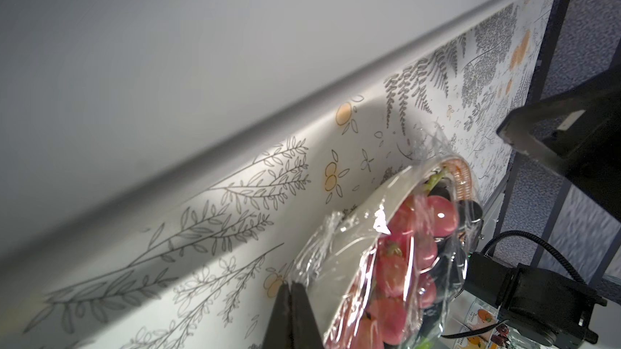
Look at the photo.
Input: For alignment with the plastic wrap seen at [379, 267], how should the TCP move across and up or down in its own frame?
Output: Right 5.0 cm and down 2.4 cm
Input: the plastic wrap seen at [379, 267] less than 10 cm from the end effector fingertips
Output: Yes
